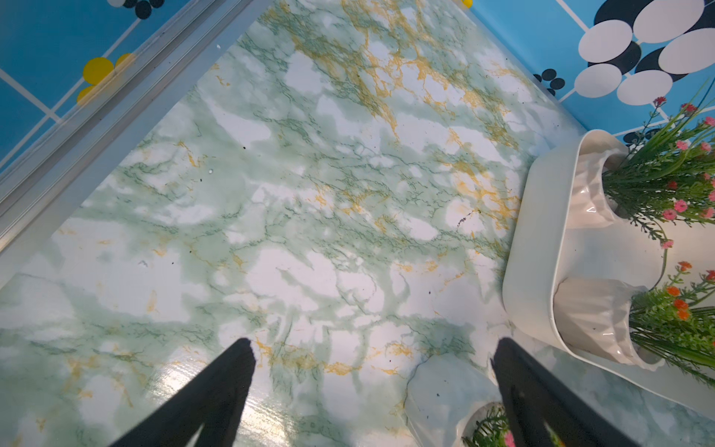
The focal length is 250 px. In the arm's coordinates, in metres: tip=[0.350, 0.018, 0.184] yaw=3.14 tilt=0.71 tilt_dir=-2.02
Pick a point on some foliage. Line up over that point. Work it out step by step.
Foliage: at (666, 336)
Where the gripper would land: (311, 291)
Gap right in the image ≈ 0.335 m
Gap up in the image ≈ -0.045 m
Image right, in the arm's axes = (cos(yaw), sin(yaw)) = (cos(3.14), sin(3.14)) = (-1.000, 0.002)
Image up, in the arm's axes = (-sin(yaw), cos(yaw)) = (-0.002, -1.000)
Move = gap right * image right + gap up * image up = 0.335 * (-1.000, 0.002) + (-0.045) * (-0.002, -1.000) = (-0.335, 0.046) m
Goal = tip + move = (0.350, 0.018) + (-0.335, 0.046) = (0.015, 0.064) m
Distance to move = sqrt((-0.335)^2 + 0.046^2) = 0.338 m
Already lined up (within 0.02 m)? 0.338 >= 0.02, so no
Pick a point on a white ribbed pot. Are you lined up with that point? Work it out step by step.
White ribbed pot: at (592, 303)
Where the gripper would land: (311, 291)
Gap right in the image ≈ 0.320 m
Gap up in the image ≈ -0.022 m
Image right, in the arm's axes = (cos(yaw), sin(yaw)) = (cos(3.14), sin(3.14)) = (-1.000, 0.002)
Image up, in the arm's axes = (-sin(yaw), cos(yaw)) = (-0.002, -1.000)
Move = gap right * image right + gap up * image up = 0.320 * (-1.000, 0.002) + (-0.022) * (-0.002, -1.000) = (-0.320, 0.023) m
Goal = tip + move = (0.350, 0.018) + (-0.320, 0.023) = (0.030, 0.041) m
Distance to move = sqrt((-0.320)^2 + 0.023^2) = 0.321 m
Lined up (within 0.02 m)? 0.321 >= 0.02, so no
